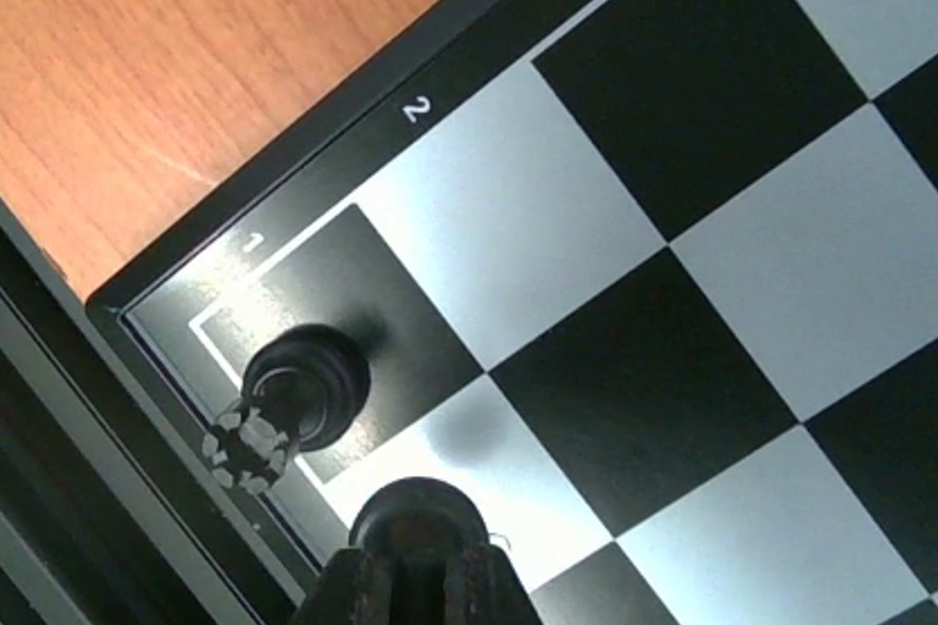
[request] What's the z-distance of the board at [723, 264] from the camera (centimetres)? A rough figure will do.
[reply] 12 centimetres.
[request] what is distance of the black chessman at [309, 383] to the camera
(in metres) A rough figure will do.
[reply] 0.13 metres.
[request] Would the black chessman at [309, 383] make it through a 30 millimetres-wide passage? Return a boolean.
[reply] True
